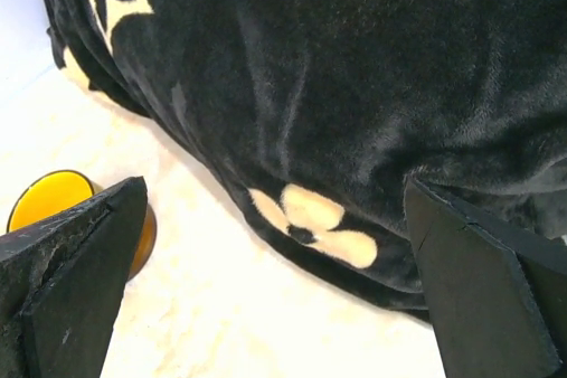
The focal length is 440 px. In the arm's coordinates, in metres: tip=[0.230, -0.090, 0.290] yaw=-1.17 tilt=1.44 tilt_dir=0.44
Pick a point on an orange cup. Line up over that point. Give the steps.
Orange cup: pixel (50, 194)
Spot straight below the gripper: (356, 320)
Offset right in the image ≈ -0.264 m
Offset up in the image ≈ 0.102 m
Image right, in the arm's axes = (cos(yaw), sin(yaw)) = (cos(-1.17), sin(-1.17)) = (0.390, -0.921)
Image up, in the arm's axes = (-sin(yaw), cos(yaw)) = (0.921, 0.390)
Move = offset right * image right + offset up * image up = -0.264 * (0.390, -0.921) + 0.102 * (0.921, 0.390) = (-0.009, 0.283) m
New position = tip + move = (0.230, -0.090) + (-0.009, 0.283) = (0.221, 0.193) m
Length of the move = sqrt((-0.009)^2 + 0.283^2) = 0.283 m
Lined up already (within 0.02 m)? 0.283 >= 0.02, so no
